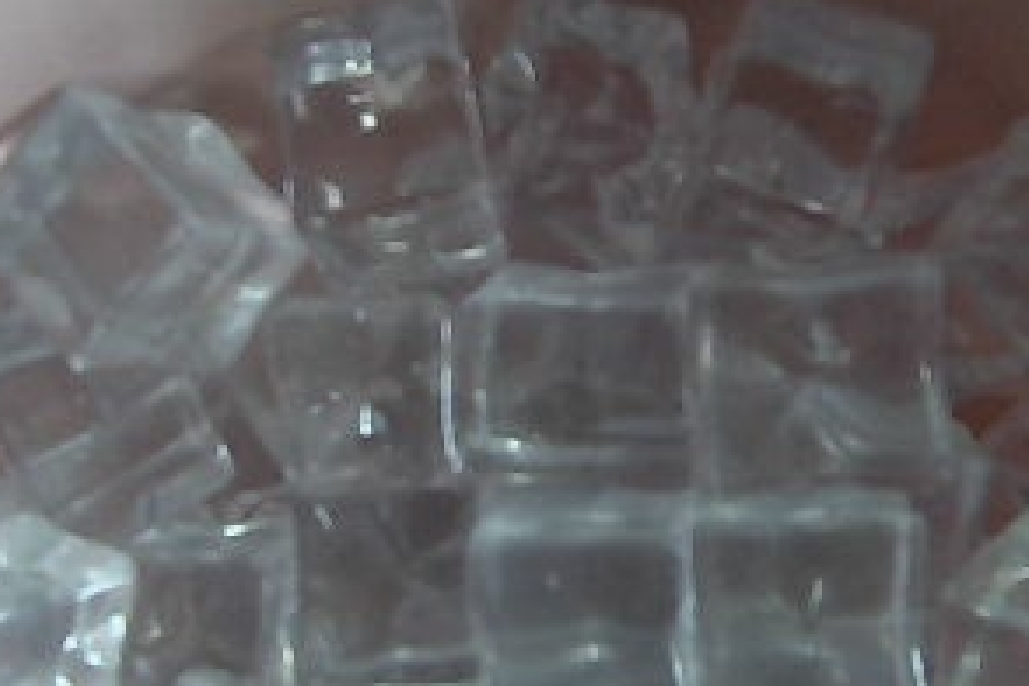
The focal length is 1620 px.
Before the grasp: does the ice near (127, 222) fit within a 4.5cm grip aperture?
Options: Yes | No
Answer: Yes
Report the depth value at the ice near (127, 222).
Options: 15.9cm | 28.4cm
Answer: 15.9cm
